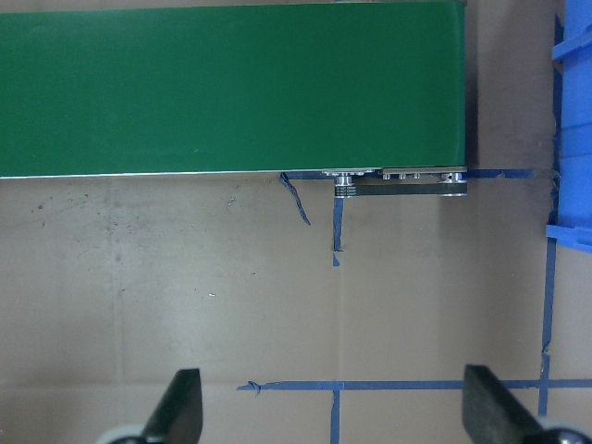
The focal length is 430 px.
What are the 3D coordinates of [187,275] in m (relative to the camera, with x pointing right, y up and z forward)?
(-0.123, -0.059, 0.479)

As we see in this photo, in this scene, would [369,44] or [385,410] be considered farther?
[385,410]

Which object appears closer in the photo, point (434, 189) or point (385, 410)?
point (434, 189)

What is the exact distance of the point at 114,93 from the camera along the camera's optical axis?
0.40 m

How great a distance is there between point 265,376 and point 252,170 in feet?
0.78

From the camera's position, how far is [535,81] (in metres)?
0.46

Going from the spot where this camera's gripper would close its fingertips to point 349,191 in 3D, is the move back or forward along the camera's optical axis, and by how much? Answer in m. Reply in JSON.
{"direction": "forward", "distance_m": 0.266}

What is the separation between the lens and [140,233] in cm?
47.5

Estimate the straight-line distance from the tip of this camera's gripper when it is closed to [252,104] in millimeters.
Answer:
295

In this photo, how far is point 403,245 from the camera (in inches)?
18.70

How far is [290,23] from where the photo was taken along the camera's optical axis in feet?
1.29

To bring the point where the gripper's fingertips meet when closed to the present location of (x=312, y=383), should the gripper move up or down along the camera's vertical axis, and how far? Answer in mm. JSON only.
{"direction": "down", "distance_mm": 125}

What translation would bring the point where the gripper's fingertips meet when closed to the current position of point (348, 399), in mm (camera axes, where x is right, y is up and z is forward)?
(45, -144, 328)

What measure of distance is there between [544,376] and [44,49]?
619 mm

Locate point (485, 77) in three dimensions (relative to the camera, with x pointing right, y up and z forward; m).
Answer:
(0.200, 0.155, 0.460)

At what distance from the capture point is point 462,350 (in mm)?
484

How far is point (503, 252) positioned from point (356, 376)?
0.21 meters

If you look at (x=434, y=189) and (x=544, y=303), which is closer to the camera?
(x=434, y=189)

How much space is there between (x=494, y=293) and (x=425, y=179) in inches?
6.72

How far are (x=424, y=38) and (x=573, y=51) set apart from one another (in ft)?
0.52

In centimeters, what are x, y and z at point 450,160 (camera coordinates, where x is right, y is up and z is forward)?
(14.1, 5.7, 39.9)

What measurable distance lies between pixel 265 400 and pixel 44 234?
1.013 ft

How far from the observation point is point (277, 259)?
477 mm

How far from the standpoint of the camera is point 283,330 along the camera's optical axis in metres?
0.48

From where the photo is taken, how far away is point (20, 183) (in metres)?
0.47
